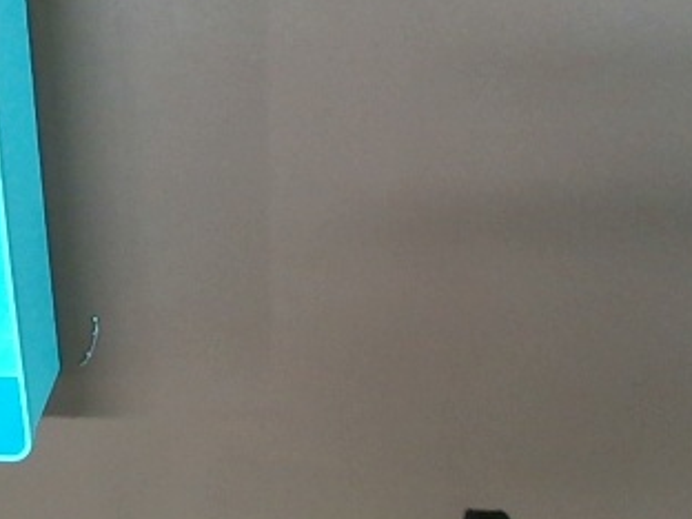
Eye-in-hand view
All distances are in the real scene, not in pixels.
<question>Please give distance of point (143, 189) from point (555, 103).</question>
<answer>approximately 29.0 cm</answer>
<question>If I'm looking through this camera, how far away is point (682, 418)?</question>
<answer>approximately 67.6 cm</answer>
<question>Between point (682, 418) and point (642, 43), what's the distance?</question>
<answer>approximately 28.4 cm</answer>
<question>distance point (684, 455) and point (229, 227)</question>
<answer>approximately 39.0 cm</answer>
<question>Estimate the camera's range to point (216, 313).</question>
<answer>approximately 63.4 cm</answer>
<question>Compute the depth of point (143, 189) in camera coordinates.</question>
<answer>approximately 60.0 cm</answer>
<question>How far into the scene is point (555, 103), counting from the camera?</question>
<answer>approximately 59.2 cm</answer>
<question>Estimate depth: point (642, 43).</question>
<answer>approximately 58.1 cm</answer>
